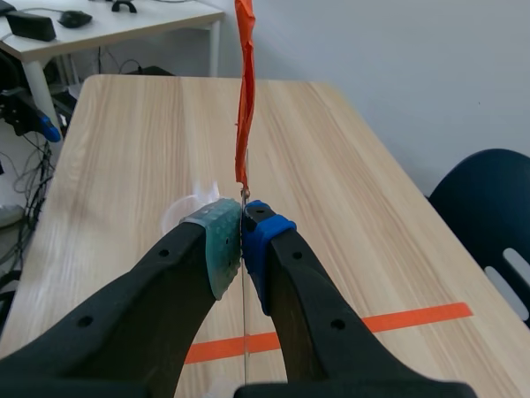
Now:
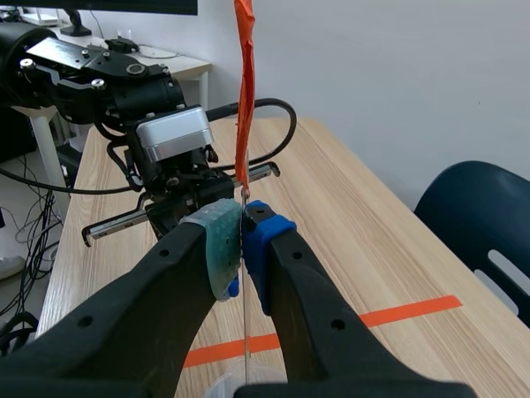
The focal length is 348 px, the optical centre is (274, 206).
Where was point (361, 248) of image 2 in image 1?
[369, 240]
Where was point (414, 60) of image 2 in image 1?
[449, 26]
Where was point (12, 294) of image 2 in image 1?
[10, 244]
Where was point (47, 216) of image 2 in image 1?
[45, 166]
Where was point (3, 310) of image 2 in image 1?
[2, 260]
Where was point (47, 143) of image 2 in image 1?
[41, 92]
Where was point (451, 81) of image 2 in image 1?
[488, 54]
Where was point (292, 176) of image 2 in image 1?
[302, 150]
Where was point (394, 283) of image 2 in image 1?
[401, 284]
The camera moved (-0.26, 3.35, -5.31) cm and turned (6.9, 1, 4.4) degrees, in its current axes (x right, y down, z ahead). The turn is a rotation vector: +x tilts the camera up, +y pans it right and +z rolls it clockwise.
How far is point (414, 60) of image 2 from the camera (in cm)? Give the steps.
Same point in image 1: (449, 26)
Lens distortion: small
Corrected for the turn = (449, 26) rotated by (-6.9, -1, -4.4) degrees = (420, 66)
Shift in x = 420 - 414 = 6 px, too small to triangulate
Depth by eye ≈ 96.5 cm
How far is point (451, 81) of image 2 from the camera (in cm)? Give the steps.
Same point in image 1: (488, 54)
Lens distortion: small
Corrected for the turn = (488, 54) rotated by (-6.9, -1, -4.4) degrees = (460, 88)
Shift in x = 460 - 451 = 9 px, too small to triangulate
Depth by eye ≈ 93.7 cm
